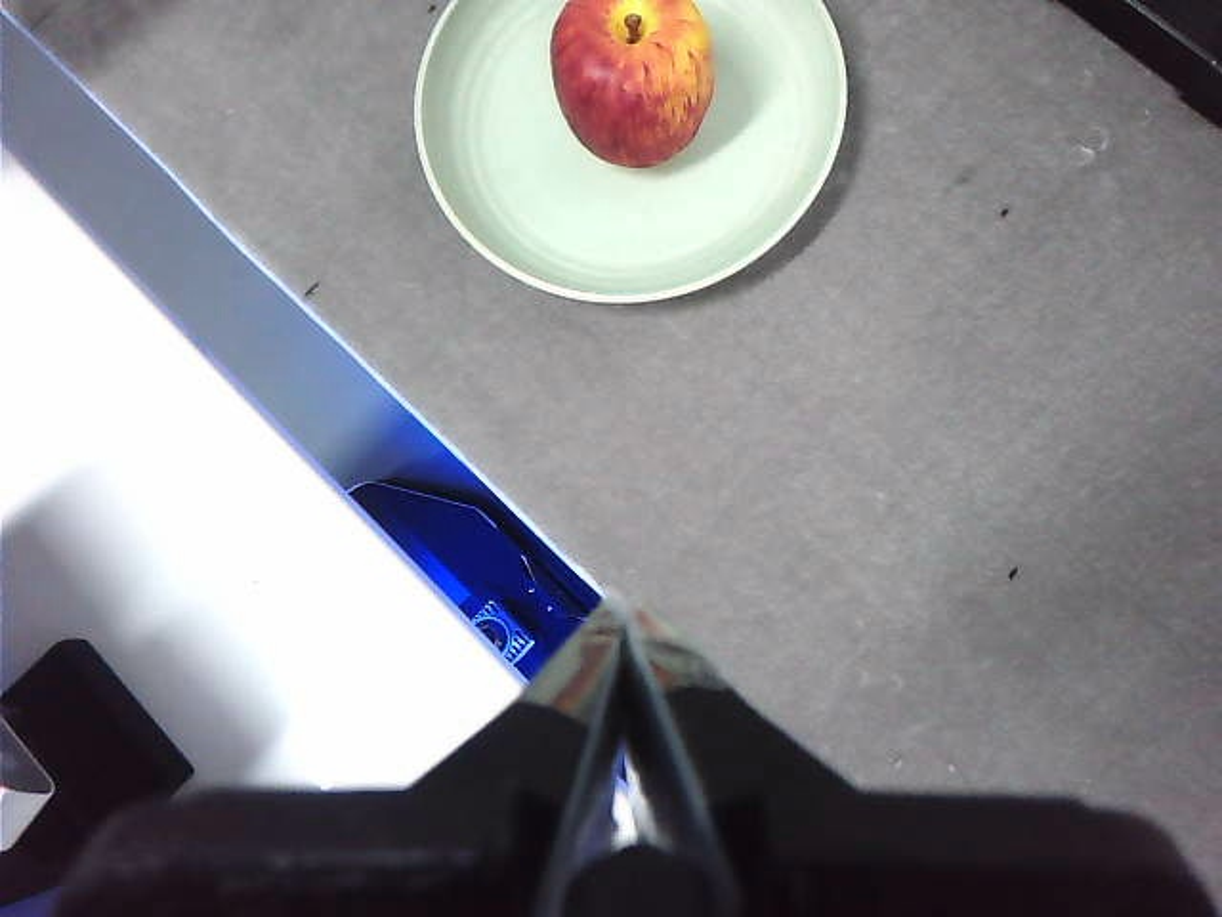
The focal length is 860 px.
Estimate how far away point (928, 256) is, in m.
0.40
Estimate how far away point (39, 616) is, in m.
0.39
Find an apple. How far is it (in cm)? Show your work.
Position in the image: (631, 75)
Opposite edges: (554, 84), (715, 84)
Size in the image = 715 − 554 = 161 px
Physical size ≈ 6.9 cm
Distance from the camera = focal length × physical size ÷ size in the image = 860 × 6.9 ÷ 161 = 36.9 cm
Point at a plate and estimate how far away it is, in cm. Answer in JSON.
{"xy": [573, 211], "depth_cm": 41.8}
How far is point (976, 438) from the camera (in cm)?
38.2
